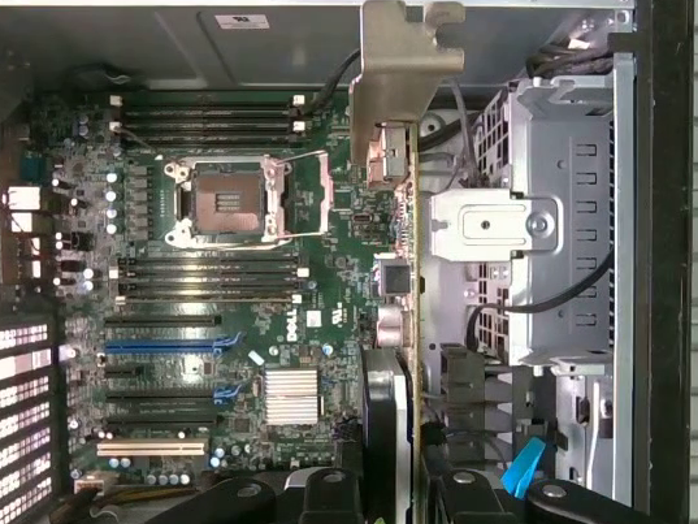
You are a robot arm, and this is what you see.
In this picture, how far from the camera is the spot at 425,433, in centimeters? Approximately 13.9 centimeters
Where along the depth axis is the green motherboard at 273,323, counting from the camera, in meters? Approximately 0.417 meters
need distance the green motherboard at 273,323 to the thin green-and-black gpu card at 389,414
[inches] Approximately 11.7 inches
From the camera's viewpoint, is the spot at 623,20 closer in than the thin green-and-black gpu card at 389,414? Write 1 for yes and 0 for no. 0
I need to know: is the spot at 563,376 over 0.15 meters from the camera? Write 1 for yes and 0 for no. 1
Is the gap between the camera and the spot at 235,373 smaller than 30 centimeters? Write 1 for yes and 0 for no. 0
